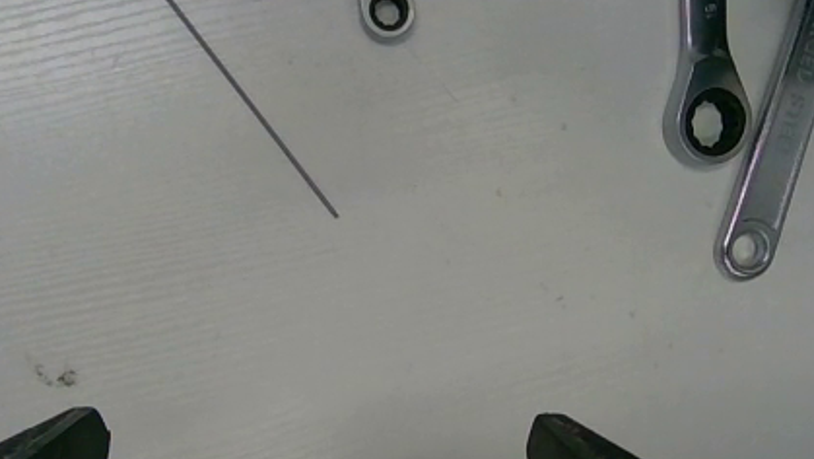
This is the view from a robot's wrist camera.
Prompt: Would moving the gripper 8.6 centimeters in its pointing direction leave it still before the spanner at (387, 12)? (yes/no)
Response: yes

Prompt: Where does the spanner at (387, 12) sit laterally compared with the fingertips, in centimeters?
Response: 2.2 centimeters right

Prompt: What's the camera depth reading for the ratchet wrench at (764, 191), in centimeters?
Response: 33.7 centimeters

Prompt: I need to line up with the ratchet wrench at (764, 191). How far sideways, in centimeters?
Response: 19.3 centimeters right

